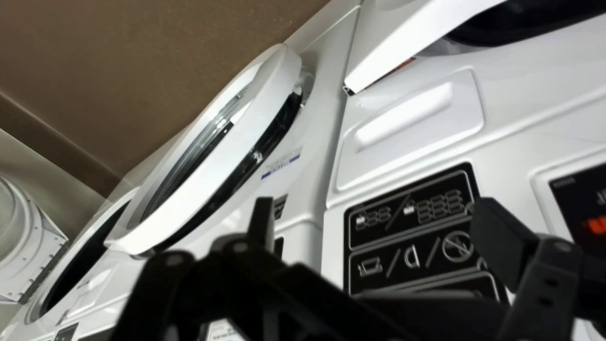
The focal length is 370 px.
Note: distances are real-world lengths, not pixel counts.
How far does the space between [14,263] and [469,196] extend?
1.622m

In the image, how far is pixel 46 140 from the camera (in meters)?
1.712

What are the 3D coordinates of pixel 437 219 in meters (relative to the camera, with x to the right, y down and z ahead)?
(0.092, 0.033, 0.253)

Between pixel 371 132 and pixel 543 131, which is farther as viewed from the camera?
pixel 371 132

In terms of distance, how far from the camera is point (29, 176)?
160.2cm

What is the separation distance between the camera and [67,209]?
1659 millimetres

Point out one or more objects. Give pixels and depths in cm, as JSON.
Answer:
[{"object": "white front-loading washing machine", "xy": [503, 163], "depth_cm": 24.4}, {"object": "black control panel", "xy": [413, 233], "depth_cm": 26.0}, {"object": "white plastic rectangular detergent dispenser", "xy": [410, 129], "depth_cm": 32.9}]

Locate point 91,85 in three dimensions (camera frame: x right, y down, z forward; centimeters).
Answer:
(-86.8, -34.9, 151.1)

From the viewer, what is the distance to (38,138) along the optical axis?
1.693 metres

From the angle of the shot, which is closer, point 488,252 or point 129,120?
point 488,252

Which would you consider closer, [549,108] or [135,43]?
[549,108]

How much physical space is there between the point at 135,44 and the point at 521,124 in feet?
4.548

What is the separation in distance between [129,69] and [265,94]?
1099mm

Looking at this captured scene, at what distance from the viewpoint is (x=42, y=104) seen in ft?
5.392

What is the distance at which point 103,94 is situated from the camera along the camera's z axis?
153.4 centimetres

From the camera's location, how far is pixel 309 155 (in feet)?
1.449

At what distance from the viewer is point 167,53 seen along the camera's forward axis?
1.336 metres

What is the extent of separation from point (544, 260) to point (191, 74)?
1416 millimetres
